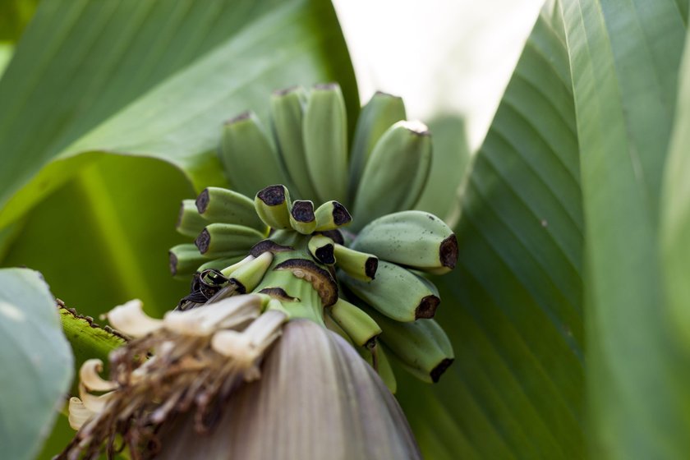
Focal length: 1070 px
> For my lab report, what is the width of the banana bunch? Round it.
0.23 m
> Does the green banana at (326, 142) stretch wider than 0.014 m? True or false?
True
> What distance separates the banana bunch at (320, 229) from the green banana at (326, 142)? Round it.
0.13 m
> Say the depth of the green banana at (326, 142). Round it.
0.84 m
